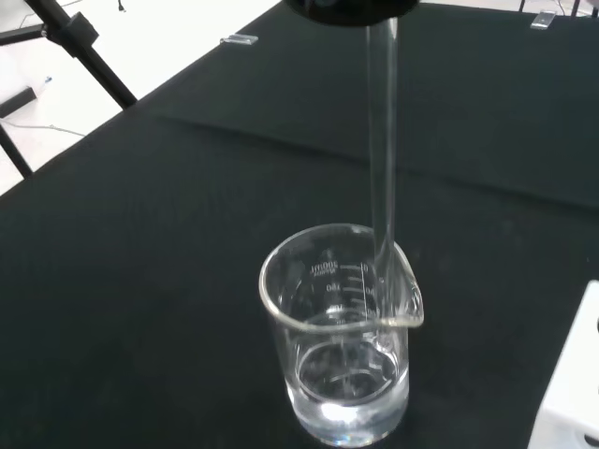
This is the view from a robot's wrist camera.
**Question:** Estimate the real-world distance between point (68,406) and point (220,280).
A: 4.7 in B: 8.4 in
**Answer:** A

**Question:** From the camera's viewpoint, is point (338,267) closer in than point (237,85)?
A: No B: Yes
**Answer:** B

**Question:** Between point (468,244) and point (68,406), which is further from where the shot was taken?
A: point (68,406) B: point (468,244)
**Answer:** B

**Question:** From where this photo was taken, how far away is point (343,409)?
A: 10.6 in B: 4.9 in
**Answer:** A

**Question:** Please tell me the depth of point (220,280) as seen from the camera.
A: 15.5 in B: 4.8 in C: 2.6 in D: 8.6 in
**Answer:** A

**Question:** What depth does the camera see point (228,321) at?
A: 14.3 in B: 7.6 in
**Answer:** A

